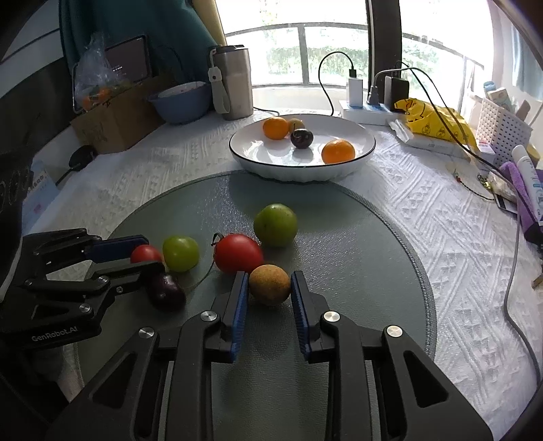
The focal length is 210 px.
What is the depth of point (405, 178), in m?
0.20
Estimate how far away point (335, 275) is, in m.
0.14
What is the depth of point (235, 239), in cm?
13.5
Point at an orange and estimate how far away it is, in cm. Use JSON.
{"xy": [338, 150], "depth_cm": 19.3}
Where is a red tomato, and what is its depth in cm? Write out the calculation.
Position in the image: (236, 251)
Endpoints: (214, 253), (262, 253)
Span in the image = 262 - 214 = 48 px
Real span ≈ 3.2 cm
Distance = focal length * real span / span in the image = 210 * 3.2 / 48 = 14.0 cm
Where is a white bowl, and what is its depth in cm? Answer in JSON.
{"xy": [331, 127], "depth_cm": 27.6}
